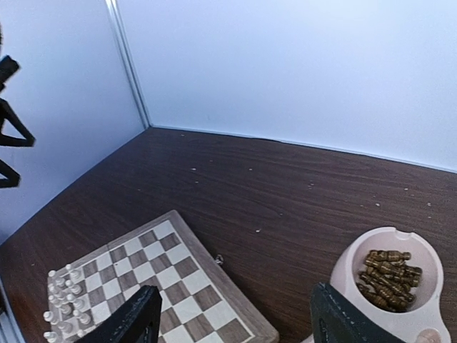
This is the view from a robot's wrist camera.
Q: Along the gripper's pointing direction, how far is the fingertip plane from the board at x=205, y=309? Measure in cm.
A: Estimated 11.2 centimeters.
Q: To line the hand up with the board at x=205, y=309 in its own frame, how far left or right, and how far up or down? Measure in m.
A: The gripper should go 0.036 meters left and 0.178 meters down.
